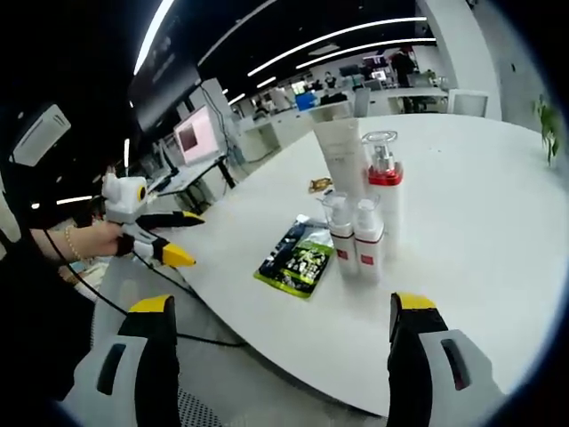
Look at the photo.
The camera sees point (329, 197) at a depth of 19 cm.
Of point (228, 242) and the tall tube at (340, 153), the one with the larger depth is point (228, 242).
The depth of point (135, 312) is 7 cm.
Taking depth into account, point (290, 129) and the tall tube at (340, 153) are 286 cm apart.
From where the picture was taken, point (181, 108) is about 354 cm away.
Point (342, 348) and point (290, 129) differ in depth, and the closer of them is point (342, 348).
Point (292, 73) has a depth from the camera of 423 cm.
Point (342, 348) lies at a distance from point (292, 73) of about 581 cm.
